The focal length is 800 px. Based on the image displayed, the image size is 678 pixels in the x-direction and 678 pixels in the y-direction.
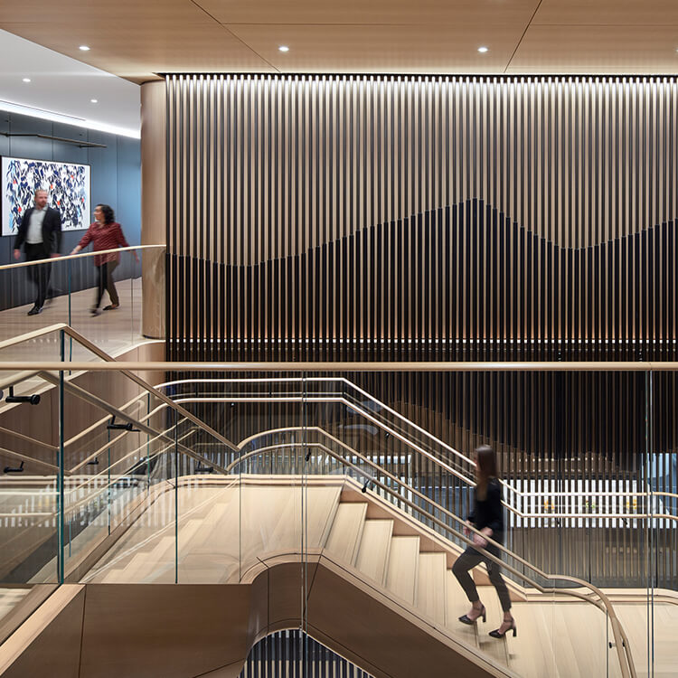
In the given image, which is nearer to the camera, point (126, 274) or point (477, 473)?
point (477, 473)

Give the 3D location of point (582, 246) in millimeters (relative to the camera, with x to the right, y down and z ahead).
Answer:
(2743, -1043, 9055)

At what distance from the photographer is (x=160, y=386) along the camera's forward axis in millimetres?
5746

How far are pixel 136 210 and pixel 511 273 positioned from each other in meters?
10.3

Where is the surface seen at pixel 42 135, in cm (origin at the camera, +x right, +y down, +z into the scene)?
(-473, -325, 1284)

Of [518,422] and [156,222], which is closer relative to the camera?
[518,422]

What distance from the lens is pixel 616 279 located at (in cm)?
905

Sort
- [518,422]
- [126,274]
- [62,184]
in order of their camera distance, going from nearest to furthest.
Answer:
[518,422] → [126,274] → [62,184]

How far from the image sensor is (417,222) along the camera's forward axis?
30.1ft

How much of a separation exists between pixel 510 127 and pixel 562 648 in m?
6.93

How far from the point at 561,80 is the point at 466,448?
6.96m

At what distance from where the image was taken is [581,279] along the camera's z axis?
907cm

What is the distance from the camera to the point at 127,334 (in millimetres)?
8562

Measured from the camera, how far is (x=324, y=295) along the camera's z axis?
9258 mm

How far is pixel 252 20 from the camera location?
22.5ft

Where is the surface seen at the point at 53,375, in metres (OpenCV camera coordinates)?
(-1.21, 0.16, 3.41)

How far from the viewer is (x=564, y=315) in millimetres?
9062

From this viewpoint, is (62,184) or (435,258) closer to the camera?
(435,258)

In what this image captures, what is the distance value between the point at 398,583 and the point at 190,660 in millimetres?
971

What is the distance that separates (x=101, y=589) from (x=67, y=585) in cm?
14

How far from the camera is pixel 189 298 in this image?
930 centimetres

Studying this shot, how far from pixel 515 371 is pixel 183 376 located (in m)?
5.58

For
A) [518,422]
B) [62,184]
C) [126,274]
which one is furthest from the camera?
[62,184]
